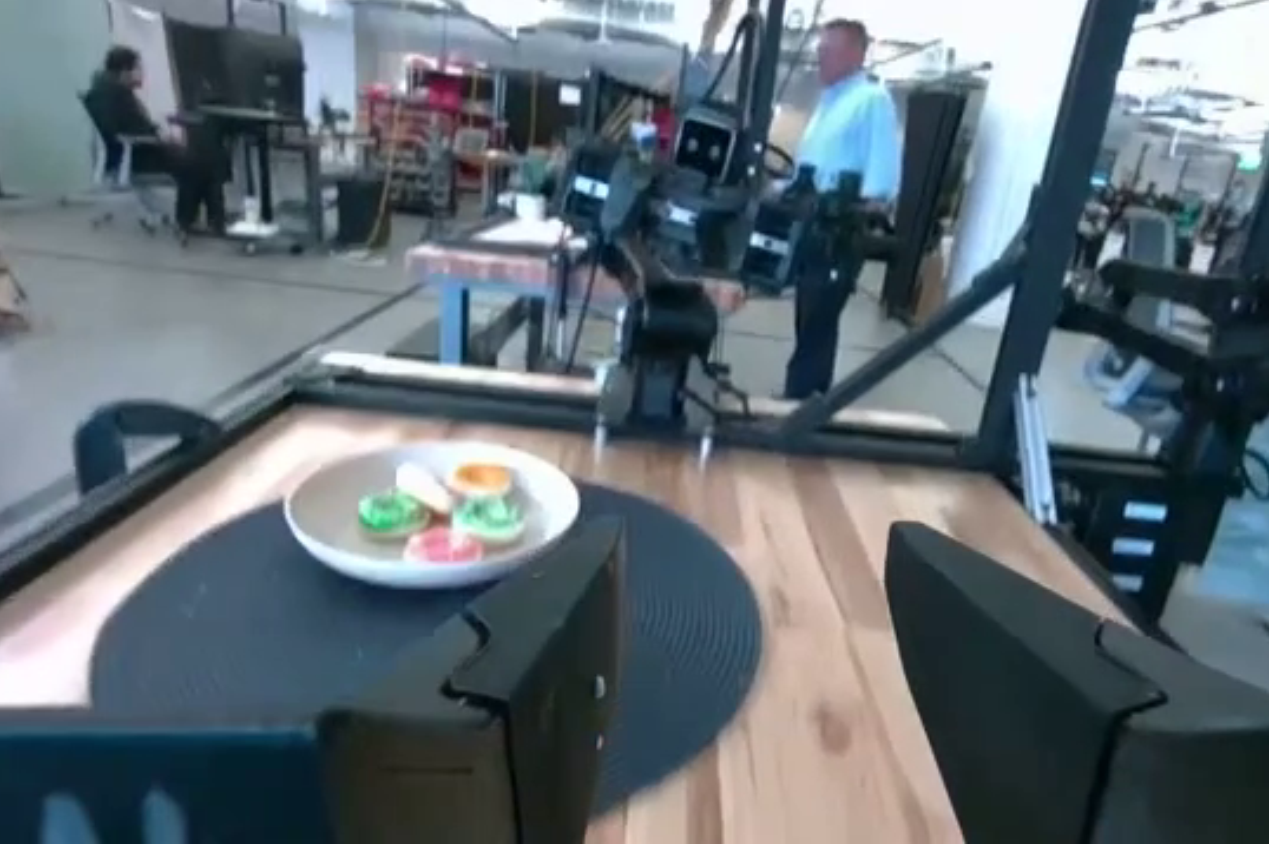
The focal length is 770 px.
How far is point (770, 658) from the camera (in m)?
0.47
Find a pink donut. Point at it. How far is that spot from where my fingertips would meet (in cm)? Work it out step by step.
Where the fingertips would meet: pixel (773, 561), depth ≈ 11.0 cm
Pink donut: pixel (439, 545), depth ≈ 50.2 cm
Ahead = object depth - fingertip depth = 50.2 - 11.0 = 39.2 cm
Right of the fingertips ≈ -18.3 cm
Down from the fingertips ≈ 5.8 cm
Distance = sqrt(ahead^2 + right^2 + down^2) = sqrt(39.2^2 + (-18.3)^2 + 5.8^2) = 43.6 cm
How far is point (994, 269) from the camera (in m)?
0.76
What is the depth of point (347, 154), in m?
4.65
